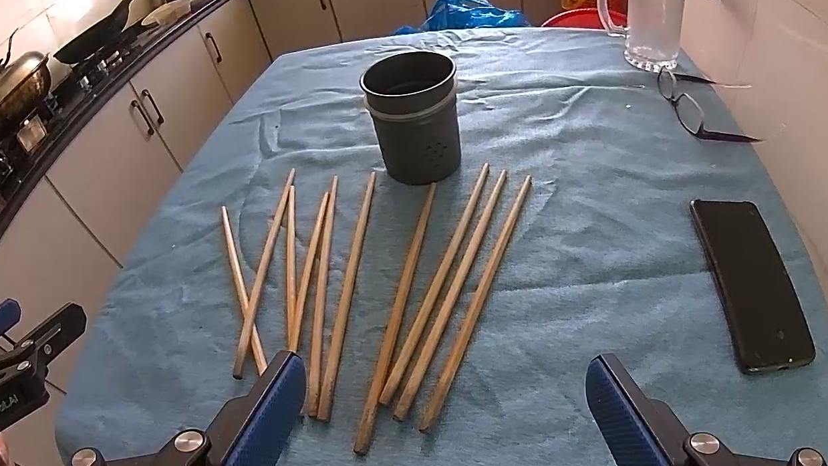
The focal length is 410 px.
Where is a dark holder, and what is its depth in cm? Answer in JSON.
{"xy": [415, 126], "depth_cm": 32.3}
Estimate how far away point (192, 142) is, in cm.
115.2
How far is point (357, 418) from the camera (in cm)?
24.2
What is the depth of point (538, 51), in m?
0.53
